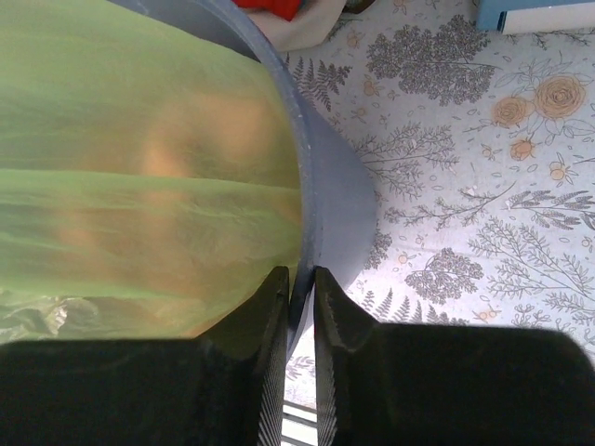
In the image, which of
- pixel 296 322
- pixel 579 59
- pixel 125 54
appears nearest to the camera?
pixel 296 322

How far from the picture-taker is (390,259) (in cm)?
39.1

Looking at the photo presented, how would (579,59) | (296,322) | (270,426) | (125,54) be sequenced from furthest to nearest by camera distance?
1. (579,59)
2. (125,54)
3. (296,322)
4. (270,426)

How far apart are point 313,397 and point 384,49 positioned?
15.97 inches

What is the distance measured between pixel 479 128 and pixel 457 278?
151 millimetres

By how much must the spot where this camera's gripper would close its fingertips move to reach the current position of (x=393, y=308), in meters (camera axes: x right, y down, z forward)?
(0.103, 0.069, 0.242)

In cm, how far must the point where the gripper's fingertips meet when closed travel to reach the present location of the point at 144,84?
13.6

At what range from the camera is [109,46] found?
0.620ft

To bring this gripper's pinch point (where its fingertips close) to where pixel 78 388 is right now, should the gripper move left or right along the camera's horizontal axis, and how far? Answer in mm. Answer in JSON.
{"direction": "left", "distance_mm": 19}

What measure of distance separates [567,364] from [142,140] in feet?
0.71

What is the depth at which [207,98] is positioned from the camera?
187 mm

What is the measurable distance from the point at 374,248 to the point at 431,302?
0.08m

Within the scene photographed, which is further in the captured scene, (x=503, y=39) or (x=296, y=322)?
(x=503, y=39)

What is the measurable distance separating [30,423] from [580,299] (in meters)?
0.41

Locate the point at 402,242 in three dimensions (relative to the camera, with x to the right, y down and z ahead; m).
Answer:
(0.110, 0.015, 0.385)

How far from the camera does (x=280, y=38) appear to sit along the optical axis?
1.306ft

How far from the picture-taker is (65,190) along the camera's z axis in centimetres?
20.5

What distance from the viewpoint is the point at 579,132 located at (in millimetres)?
324

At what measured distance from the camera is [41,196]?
0.21m

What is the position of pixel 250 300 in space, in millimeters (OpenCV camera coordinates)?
(-14, 21, 104)

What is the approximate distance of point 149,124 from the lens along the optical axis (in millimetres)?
203

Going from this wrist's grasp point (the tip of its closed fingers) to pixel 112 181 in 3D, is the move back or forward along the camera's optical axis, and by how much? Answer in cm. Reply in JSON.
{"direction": "forward", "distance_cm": 5.3}

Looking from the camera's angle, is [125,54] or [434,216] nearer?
[125,54]

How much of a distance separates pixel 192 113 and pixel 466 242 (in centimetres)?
29.2

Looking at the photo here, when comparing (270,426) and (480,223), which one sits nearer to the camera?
(270,426)

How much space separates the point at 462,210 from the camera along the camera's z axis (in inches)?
14.27

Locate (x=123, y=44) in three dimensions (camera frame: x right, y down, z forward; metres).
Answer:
(-0.092, -0.096, 0.187)
